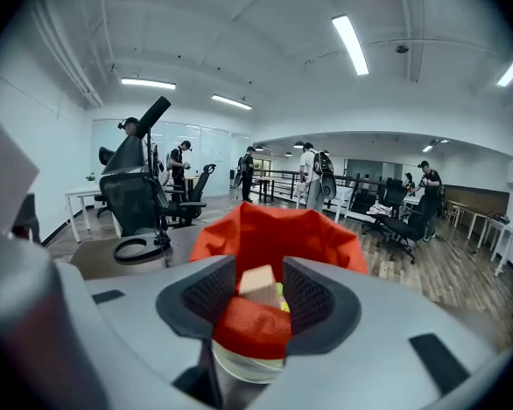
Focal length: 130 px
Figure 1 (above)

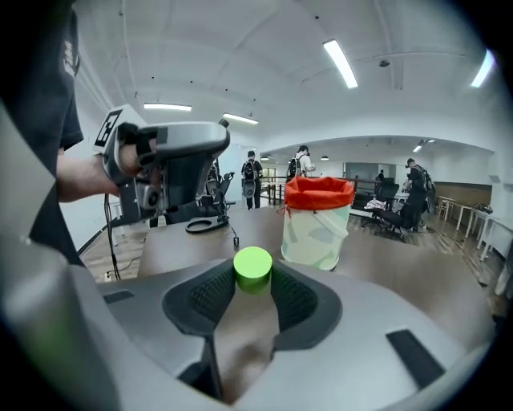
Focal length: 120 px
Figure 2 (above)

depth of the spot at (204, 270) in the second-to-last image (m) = 0.07
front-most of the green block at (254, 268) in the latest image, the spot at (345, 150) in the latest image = green block at (254, 268) in the latest image
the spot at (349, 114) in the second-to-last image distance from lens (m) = 2.40
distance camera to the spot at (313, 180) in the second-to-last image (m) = 2.06
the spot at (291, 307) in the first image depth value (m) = 0.09
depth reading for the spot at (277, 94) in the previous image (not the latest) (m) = 3.42
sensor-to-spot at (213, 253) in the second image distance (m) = 0.36
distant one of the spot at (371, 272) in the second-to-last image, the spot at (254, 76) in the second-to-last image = spot at (254, 76) in the second-to-last image
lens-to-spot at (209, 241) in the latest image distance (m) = 0.44
